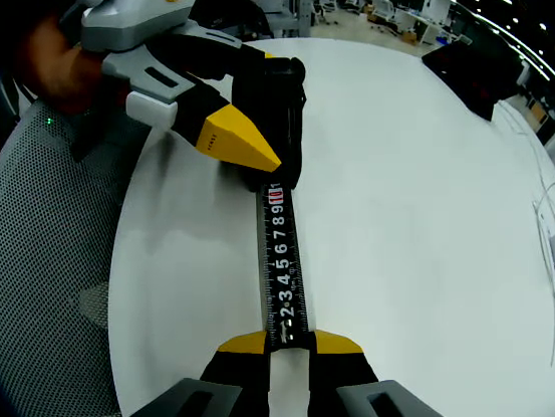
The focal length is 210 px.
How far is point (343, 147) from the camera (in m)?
0.188
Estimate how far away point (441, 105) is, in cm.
23.9
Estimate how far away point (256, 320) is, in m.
0.131
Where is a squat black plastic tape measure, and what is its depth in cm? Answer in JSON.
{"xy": [286, 321], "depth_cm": 10.9}
